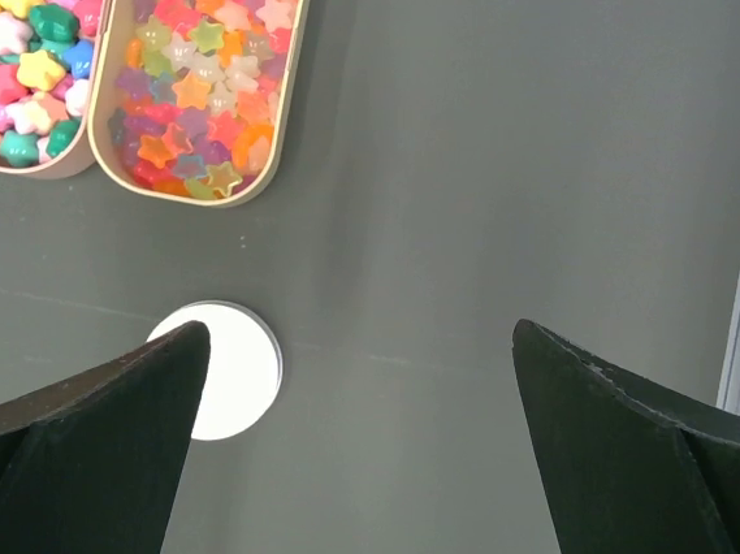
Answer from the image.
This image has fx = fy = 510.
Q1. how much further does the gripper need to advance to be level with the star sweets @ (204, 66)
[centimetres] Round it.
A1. 20 cm

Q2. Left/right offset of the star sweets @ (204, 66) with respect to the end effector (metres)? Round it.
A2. left by 0.09 m

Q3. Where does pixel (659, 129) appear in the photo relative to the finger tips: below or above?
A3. above

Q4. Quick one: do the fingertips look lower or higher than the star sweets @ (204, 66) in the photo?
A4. lower

